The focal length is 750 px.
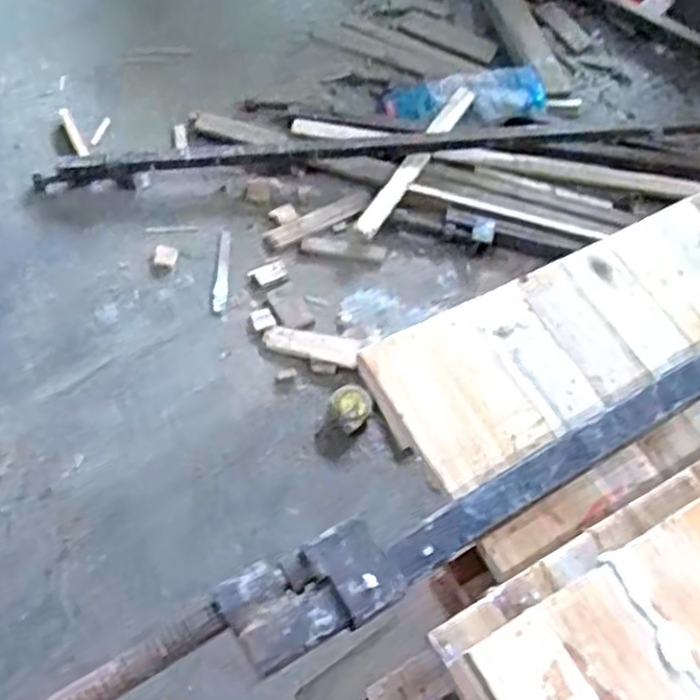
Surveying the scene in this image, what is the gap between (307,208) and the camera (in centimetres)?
157.1

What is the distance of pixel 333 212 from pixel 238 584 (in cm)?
116.5

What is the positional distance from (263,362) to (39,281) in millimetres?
448

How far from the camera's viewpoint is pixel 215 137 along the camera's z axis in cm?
158.8

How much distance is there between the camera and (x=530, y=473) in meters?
0.530

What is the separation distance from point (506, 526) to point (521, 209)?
3.597ft

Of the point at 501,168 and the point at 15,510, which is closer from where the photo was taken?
the point at 15,510

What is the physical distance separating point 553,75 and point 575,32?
5.69 inches

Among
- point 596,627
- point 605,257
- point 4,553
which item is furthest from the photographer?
point 4,553

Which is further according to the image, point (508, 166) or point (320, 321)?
point (508, 166)

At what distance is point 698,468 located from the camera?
55.6 cm

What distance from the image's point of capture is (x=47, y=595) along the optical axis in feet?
3.737

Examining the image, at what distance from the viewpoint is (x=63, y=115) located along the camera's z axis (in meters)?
1.587

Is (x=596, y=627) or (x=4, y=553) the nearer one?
(x=596, y=627)

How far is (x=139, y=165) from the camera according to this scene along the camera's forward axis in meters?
1.505

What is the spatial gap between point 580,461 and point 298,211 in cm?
111.3

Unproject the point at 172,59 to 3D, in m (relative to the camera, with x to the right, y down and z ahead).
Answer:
(-0.417, -0.682, 1.773)

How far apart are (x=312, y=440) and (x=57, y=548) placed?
0.442 meters

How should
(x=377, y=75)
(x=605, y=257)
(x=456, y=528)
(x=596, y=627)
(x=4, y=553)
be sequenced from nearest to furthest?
(x=596, y=627) < (x=456, y=528) < (x=605, y=257) < (x=4, y=553) < (x=377, y=75)

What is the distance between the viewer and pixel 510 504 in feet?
1.689

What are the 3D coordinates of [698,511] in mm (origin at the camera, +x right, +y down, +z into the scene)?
(224, 104, 490)

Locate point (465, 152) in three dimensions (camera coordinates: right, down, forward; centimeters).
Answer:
(23.9, -40.8, 157.5)

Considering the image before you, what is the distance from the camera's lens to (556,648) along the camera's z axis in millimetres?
435
